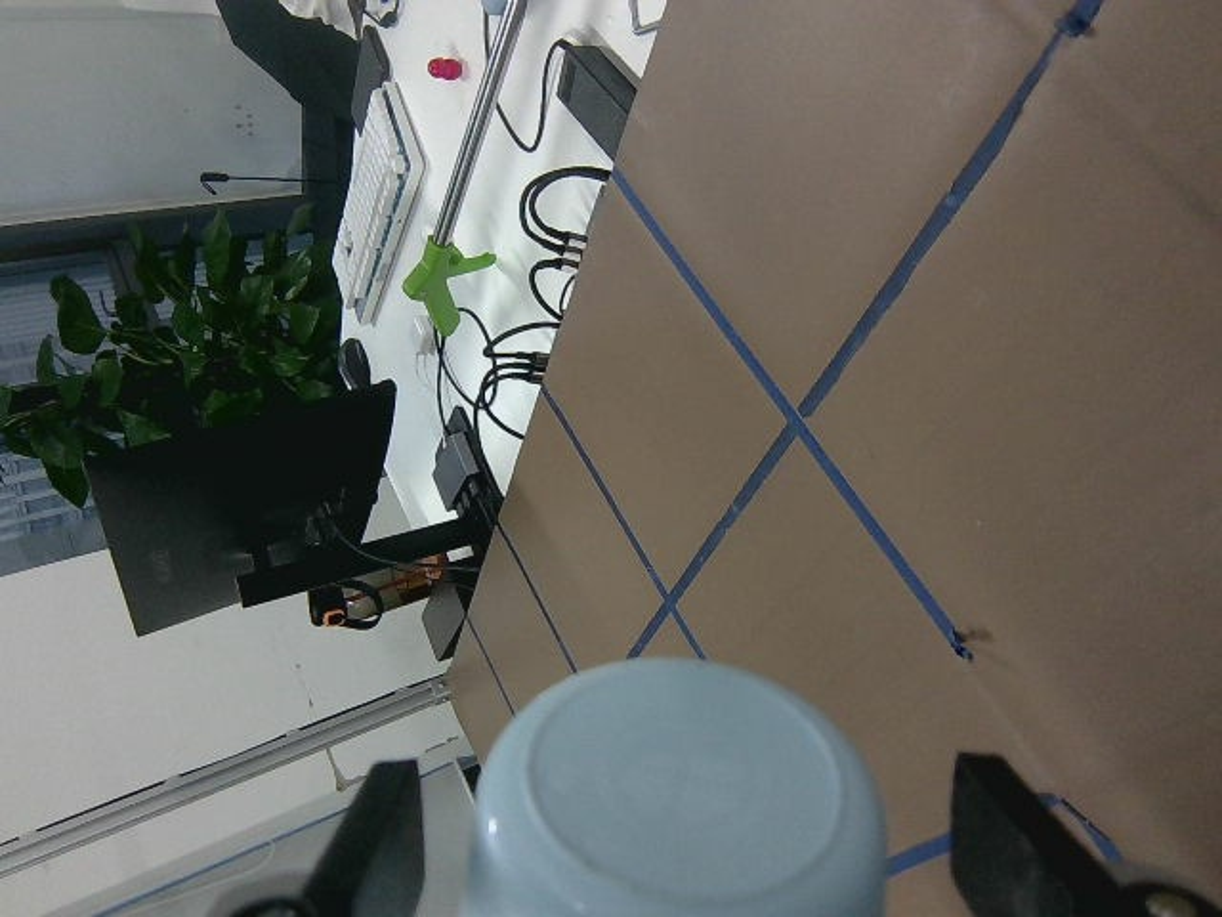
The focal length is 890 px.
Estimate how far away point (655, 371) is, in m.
0.658
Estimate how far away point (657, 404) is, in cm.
66.7
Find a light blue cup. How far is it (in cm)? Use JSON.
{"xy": [659, 788], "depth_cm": 12.0}
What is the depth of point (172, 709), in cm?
217.8
